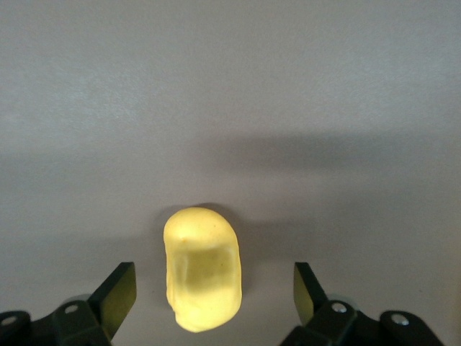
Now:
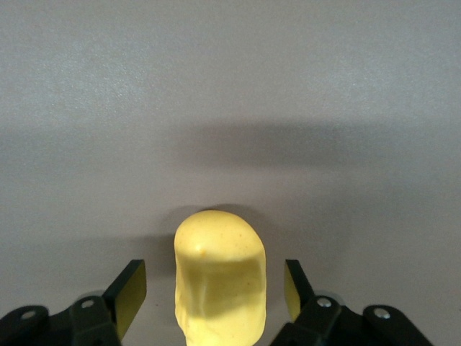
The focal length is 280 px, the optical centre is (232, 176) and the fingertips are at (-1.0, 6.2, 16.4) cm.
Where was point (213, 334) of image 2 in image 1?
[195, 307]
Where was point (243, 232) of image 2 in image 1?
[217, 223]
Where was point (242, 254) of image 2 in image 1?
[215, 240]
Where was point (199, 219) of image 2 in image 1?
[182, 214]
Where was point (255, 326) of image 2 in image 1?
[230, 301]
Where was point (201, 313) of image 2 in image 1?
[185, 291]
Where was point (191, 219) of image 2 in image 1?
[176, 214]
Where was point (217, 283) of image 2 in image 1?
[196, 265]
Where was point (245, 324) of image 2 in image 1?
[221, 299]
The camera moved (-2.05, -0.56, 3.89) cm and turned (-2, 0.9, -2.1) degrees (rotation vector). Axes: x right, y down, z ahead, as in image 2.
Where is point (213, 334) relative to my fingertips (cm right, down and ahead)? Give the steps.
Match in image 1: (195, 307)
Lens distortion: small
Without the rotation = (195, 307) rotated by (2, -0.9, 2.1) degrees = (187, 294)
Parallax in y = 294 - 334 = -40 px
Pixels from centre = 294 - 176 = 118 px
Depth = (focal length * move down - pixels from centre * move ahead) / parallax = (280 * (-0.56) - 118 * 3.89) / (-40) = (-156.8 - 459.02) / (-40) = -615.82 / (-40) = 15.4 cm
Right of the camera = (x - centre x) * depth / focal length = (213 - 232) * 15.4 / 280 = -1.0 cm
Down from the camera = (y - centre y) * depth / focal length = (334 - 176) * 15.4 / 280 = 8.7 cm
From the fingertips = (right, down, depth) - fingertips = (-1.0, 8.7, 15.4) - (-1.0, 6.2, 16.4) = (0.0, 2.5, -1.0) cm
Between the fingers? no
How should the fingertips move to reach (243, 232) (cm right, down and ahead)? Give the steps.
Match in image 1: (217, 223)
Lens distortion: small
Without the rotation = (217, 223) rotated by (2, -0.9, 2.1) degrees = (211, 212)
Parallax in x = 211 - 243 = -32 px
Pixels from centre = 211 - 232 = -21 px
Depth = (focal length * move right - pixels from centre * move ahead) / parallax = (280 * (-2.05) - (-21) * 3.89) / (-32) = (-574 - (-81.69)) / (-32) = -492.31 / (-32) = 15.4 cm
Right of the camera = (x - centre x) * depth / focal length = (243 - 232) * 15.4 / 280 = 0.6 cm
Down from the camera = (y - centre y) * depth / focal length = (232 - 176) * 15.4 / 280 = 3.1 cm
From the fingertips = (right, down, depth) - fingertips = (0.6, 3.1, 15.4) - (-1.0, 6.2, 16.4) = (1.6, -3.1, -1.0) cm
Between the fingers? no
